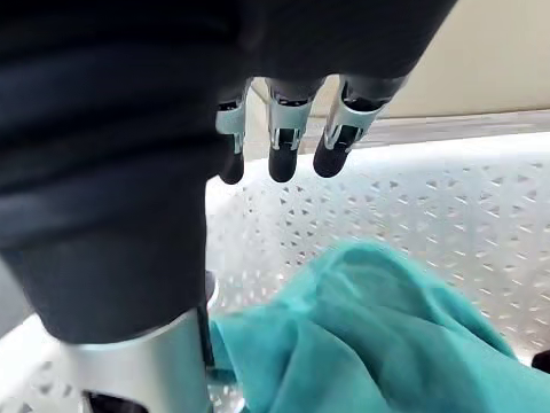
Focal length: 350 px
1. What's the camera depth reading for pixel (371, 60)?
71 millimetres.
2. From the camera, how far is pixel (54, 334)?
55 millimetres.
3. Estimate the distance from the camera to pixel (379, 52).
70 millimetres.
4. Next, the distance between pixel (118, 412) and pixel (54, 334).
20 millimetres.
5. Report the depth value at pixel (173, 365).
62 millimetres.
6. Check whether the distance from the camera to pixel (122, 361) exceeds 100 millimetres.
Nope.
7. Distance, pixel (173, 365) to pixel (371, 60)?
69 millimetres.
